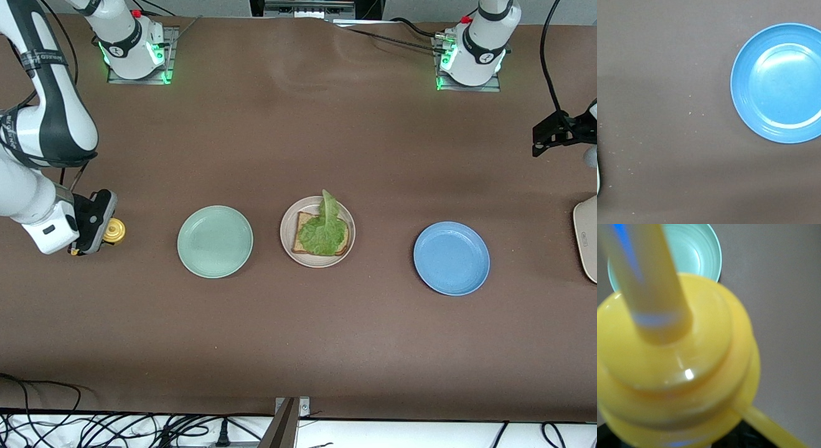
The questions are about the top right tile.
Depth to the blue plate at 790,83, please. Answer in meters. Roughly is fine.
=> 0.55
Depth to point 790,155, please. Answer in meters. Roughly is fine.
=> 0.57
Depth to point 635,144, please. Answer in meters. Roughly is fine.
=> 0.61
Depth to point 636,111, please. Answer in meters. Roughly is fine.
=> 0.61
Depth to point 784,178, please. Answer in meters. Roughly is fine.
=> 0.57
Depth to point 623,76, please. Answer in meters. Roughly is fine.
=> 0.61
